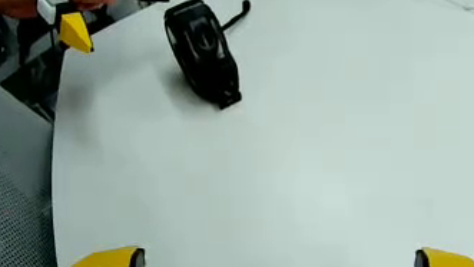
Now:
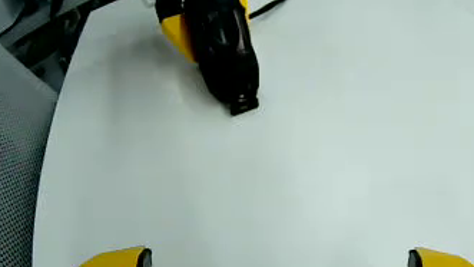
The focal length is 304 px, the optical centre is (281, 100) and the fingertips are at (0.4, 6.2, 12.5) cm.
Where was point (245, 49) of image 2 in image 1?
[223, 53]
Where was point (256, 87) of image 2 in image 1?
[237, 84]
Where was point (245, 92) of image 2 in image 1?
[229, 88]
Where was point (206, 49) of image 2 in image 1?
[192, 55]
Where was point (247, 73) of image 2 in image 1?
[228, 72]
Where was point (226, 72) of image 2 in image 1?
[212, 73]
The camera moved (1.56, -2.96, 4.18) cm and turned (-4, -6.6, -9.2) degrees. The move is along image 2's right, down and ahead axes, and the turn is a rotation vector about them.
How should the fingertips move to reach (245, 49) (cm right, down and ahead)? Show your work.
Match in image 1: (223, 53)
Lens distortion: small
Without the rotation = (223, 53) rotated by (4, 6.6, 9.2) degrees = (268, 26)
Shift in x = 268 - 245 = 23 px
Pixels from centre = 268 - 281 = -13 px
Depth = (focal length * move right - pixels from centre * move ahead) / shift = (304 * 1.56 - (-13) * 4.18) / 23 = (474.24 - (-54.34)) / 23 = 528.58 / 23 = 23.0 cm
Right of the camera = (x - centre x) * depth / focal length = (245 - 281) * 23.0 / 304 = -2.7 cm
Down from the camera = (y - centre y) * depth / focal length = (49 - 100) * 23.0 / 304 = -3.9 cm
Offset = (right, down, depth) - fingertips = (-2.7, -3.9, 23.0) - (0.4, 6.2, 12.5) = (-3.1, -10.1, 10.5) cm
Is that point where the fingertips would close? no
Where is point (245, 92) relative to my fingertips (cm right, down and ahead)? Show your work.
Match in image 1: (229, 88)
Lens distortion: small
Without the rotation = (229, 88) rotated by (4, 6.6, 9.2) degrees = (268, 62)
Shift in y = 62 - 92 = -30 px
Pixels from centre = 62 - 100 = -38 px
Depth = (focal length * move down - pixels from centre * move ahead) / shift = (304 * (-2.96) - (-38) * 4.18) / (-30) = (-899.84 - (-158.84)) / (-30) = -741 / (-30) = 24.7 cm
Right of the camera = (x - centre x) * depth / focal length = (245 - 281) * 24.7 / 304 = -2.9 cm
Down from the camera = (y - centre y) * depth / focal length = (92 - 100) * 24.7 / 304 = -0.7 cm
Offset = (right, down, depth) - fingertips = (-2.9, -0.7, 24.7) - (0.4, 6.2, 12.5) = (-3.3, -6.9, 12.2) cm
Is that point where the fingertips would close? no
